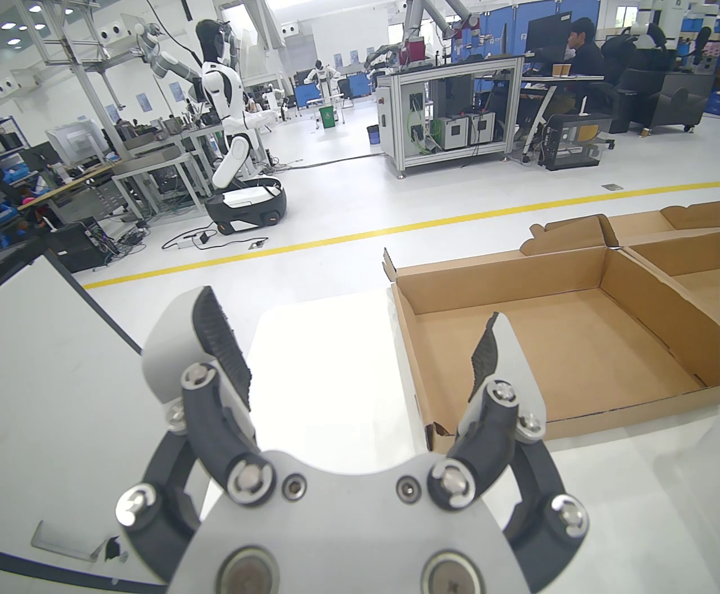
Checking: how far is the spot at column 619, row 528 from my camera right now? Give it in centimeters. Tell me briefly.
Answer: The spot at column 619, row 528 sits about 19 cm away.
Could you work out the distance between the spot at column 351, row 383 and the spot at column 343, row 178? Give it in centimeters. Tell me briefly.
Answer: It comes to 319 cm.
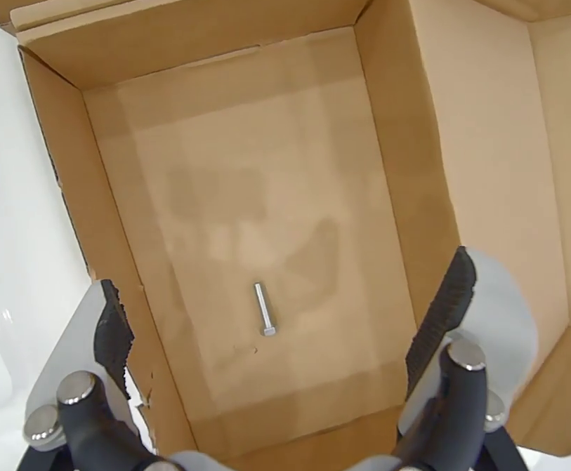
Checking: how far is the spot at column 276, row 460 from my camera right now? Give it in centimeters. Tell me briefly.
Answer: The spot at column 276, row 460 sits about 25 cm away.
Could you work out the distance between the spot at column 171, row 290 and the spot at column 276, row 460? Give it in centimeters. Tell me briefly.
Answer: It comes to 16 cm.
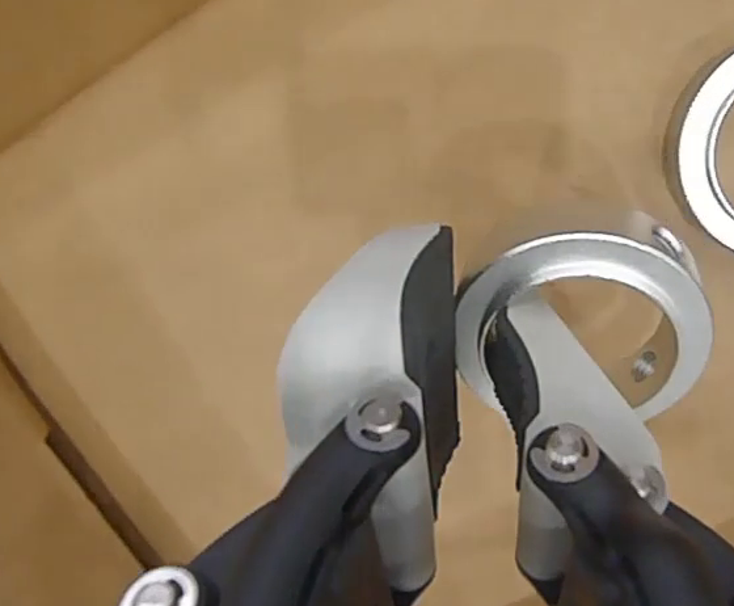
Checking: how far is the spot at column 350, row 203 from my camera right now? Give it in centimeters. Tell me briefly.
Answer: The spot at column 350, row 203 sits about 16 cm away.
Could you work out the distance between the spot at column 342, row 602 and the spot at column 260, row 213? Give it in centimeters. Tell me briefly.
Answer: It comes to 11 cm.
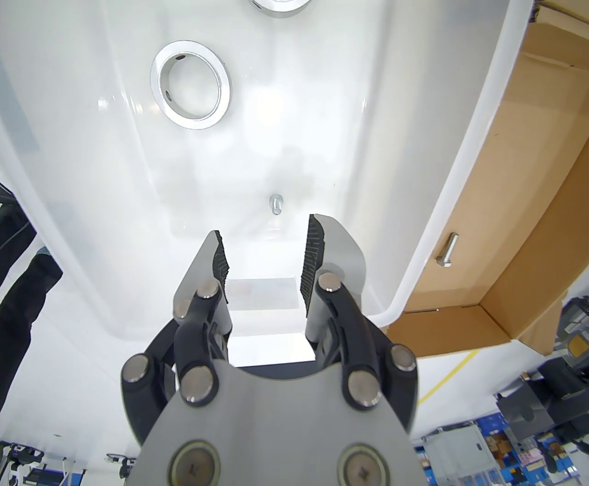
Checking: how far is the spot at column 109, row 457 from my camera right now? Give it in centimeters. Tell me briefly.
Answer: The spot at column 109, row 457 sits about 346 cm away.
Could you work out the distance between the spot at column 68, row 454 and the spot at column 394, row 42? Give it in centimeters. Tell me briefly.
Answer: It comes to 652 cm.
